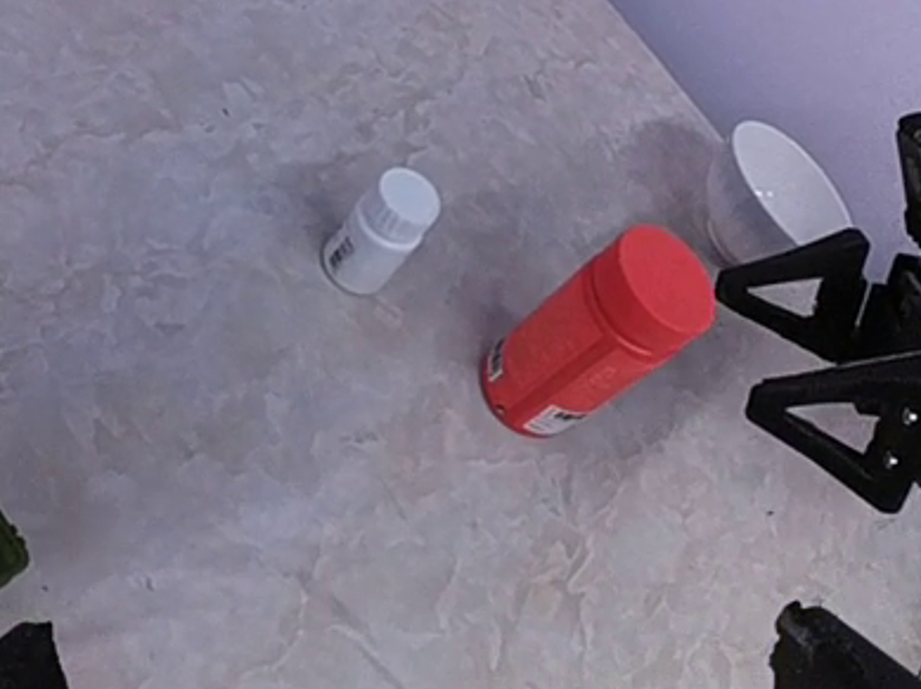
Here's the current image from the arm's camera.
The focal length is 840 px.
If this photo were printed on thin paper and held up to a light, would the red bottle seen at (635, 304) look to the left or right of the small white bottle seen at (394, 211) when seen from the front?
right
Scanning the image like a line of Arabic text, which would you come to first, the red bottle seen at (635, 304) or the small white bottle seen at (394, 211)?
the red bottle
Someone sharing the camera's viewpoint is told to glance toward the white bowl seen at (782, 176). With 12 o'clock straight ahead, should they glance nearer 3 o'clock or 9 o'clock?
3 o'clock
